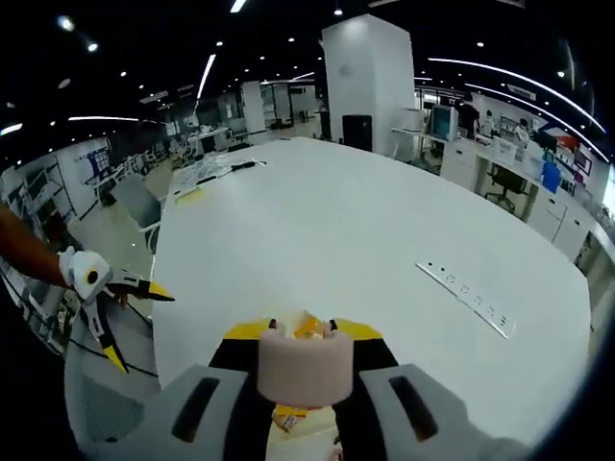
The white oval table at (x=364, y=221) has a depth from the camera of 21.9 in.
The 3D distance between the long flat strip at (x=466, y=298) and the white oval table at (x=364, y=221) comes to 13.5 in.
The long flat strip at (x=466, y=298) has a depth from the camera of 12.0 in.
In the depth comparison of the spot at (x=302, y=160) and the spot at (x=394, y=114), the closer one is the spot at (x=302, y=160).
Comparing the spot at (x=275, y=251) with the spot at (x=255, y=99), the nearer to the camera is the spot at (x=275, y=251).
The spot at (x=291, y=79) and the spot at (x=359, y=234) differ in depth, and the closer of them is the spot at (x=359, y=234).
From the lens, the spot at (x=263, y=108) is about 210.5 in away.
